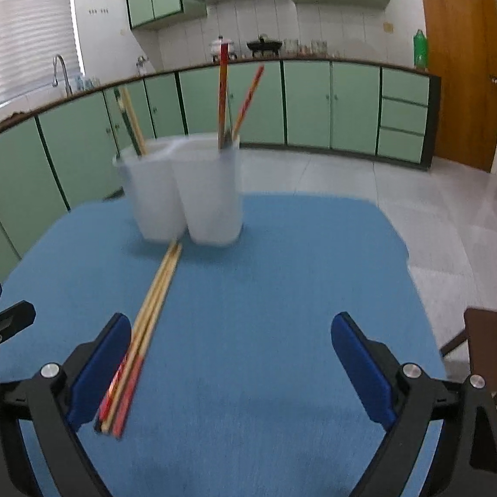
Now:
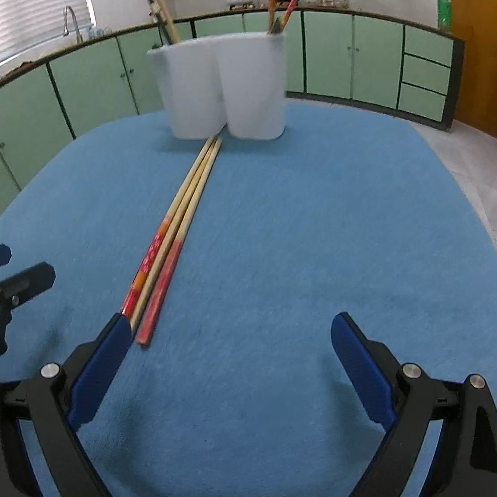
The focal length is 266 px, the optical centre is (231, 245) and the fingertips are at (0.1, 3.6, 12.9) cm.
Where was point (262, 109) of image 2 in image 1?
[218, 217]
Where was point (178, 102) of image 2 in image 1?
[142, 208]
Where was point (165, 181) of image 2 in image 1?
[132, 290]
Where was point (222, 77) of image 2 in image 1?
[180, 189]
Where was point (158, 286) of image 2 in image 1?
[126, 395]
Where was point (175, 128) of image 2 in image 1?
[142, 228]
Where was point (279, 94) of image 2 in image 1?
[232, 205]
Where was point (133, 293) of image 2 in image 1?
[107, 400]
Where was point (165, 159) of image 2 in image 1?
[133, 264]
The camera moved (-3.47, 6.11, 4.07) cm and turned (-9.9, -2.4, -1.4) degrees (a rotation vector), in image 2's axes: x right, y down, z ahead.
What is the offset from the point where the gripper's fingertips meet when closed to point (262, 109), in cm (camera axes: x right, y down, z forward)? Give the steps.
Same point in image 1: (218, 217)
Lens distortion: too large to triangulate
Depth by eye ≈ 25.4 cm
Right of the camera ≈ 3.3 cm
Down from the camera ≈ -14.5 cm
Offset = (right, down, depth) - fingertips = (3.3, -14.5, 25.4) - (0.1, 3.6, 12.9) = (3.2, -18.1, 12.5) cm
Would closing now pinch that exact spot? no
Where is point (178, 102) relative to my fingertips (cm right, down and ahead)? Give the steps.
Same point in image 1: (142, 208)
Lens distortion: too large to triangulate
Depth by eye ≈ 26.8 cm
Right of the camera ≈ -6.1 cm
Down from the camera ≈ -16.4 cm
Offset = (right, down, depth) - fingertips = (-6.1, -16.4, 26.8) - (0.1, 3.6, 12.9) = (-6.2, -20.0, 13.9) cm
Would closing now pinch that exact spot? no
